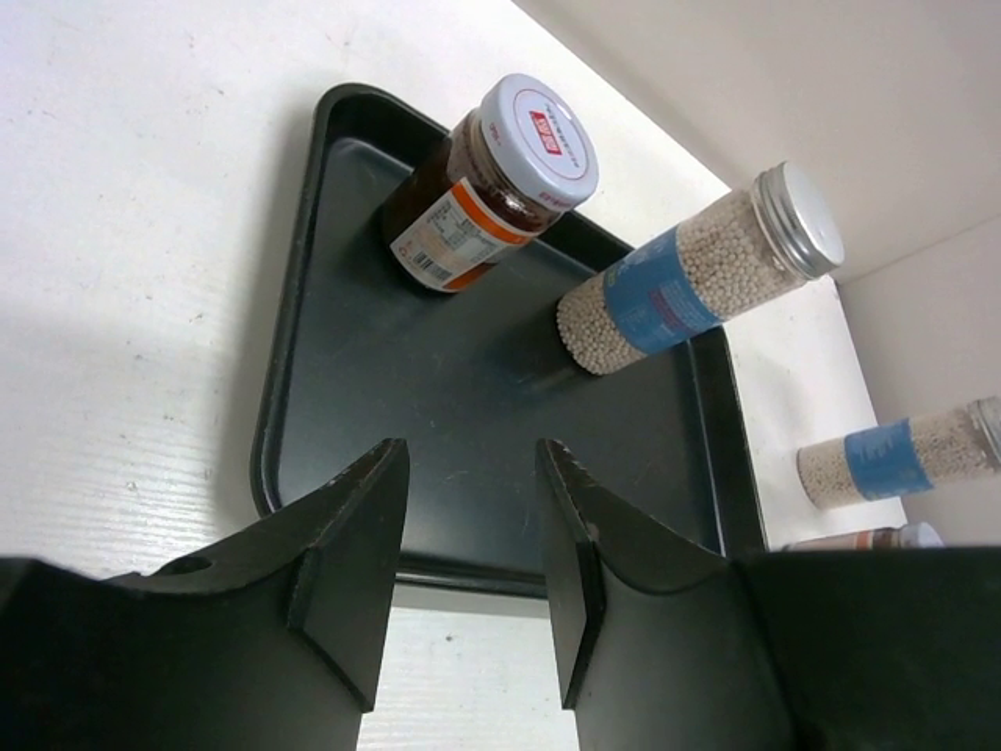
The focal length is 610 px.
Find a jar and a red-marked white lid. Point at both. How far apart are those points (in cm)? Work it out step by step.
Jar: at (516, 165), depth ≈ 24.3 cm
Red-marked white lid: at (537, 140), depth ≈ 25.0 cm
Gap across the image ≈ 1.6 cm
Depth gap = 25.0 - 24.3 = 0.7 cm
Total distance = √(gap across the image² + depth gap²) = √(1.6² + 0.7²) = 1.7 cm
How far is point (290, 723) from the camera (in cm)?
7.1
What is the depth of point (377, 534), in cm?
11.2
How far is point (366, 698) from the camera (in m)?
0.104
